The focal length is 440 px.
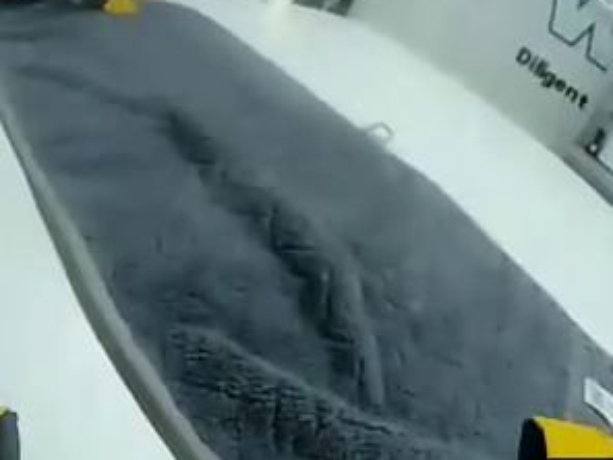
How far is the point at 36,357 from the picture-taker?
14.1 centimetres

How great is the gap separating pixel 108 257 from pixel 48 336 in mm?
49

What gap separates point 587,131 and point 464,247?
2175 mm

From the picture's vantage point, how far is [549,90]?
2252 mm

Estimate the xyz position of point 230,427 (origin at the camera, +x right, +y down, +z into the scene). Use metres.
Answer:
(-0.027, 0.074, 0.151)

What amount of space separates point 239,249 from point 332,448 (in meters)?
0.112

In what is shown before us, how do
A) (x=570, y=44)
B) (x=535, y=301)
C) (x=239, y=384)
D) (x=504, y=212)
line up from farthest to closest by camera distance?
(x=570, y=44), (x=504, y=212), (x=535, y=301), (x=239, y=384)

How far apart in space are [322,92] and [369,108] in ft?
0.224

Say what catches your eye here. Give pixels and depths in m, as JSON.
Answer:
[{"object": "small white label", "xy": [601, 403], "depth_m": 0.261}, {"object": "dark grey fluffy towel", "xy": [274, 243], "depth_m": 0.239}]

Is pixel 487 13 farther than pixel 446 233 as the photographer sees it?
Yes

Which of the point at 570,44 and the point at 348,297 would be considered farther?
the point at 570,44

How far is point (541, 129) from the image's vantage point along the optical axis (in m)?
2.354

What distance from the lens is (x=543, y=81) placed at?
2.263 meters

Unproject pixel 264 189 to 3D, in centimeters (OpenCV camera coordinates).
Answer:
(-2.7, -2.6, 27.6)

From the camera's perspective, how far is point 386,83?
666mm

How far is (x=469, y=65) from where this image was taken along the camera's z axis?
2499mm

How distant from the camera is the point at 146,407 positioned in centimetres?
14.8

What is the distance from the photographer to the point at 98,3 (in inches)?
16.28
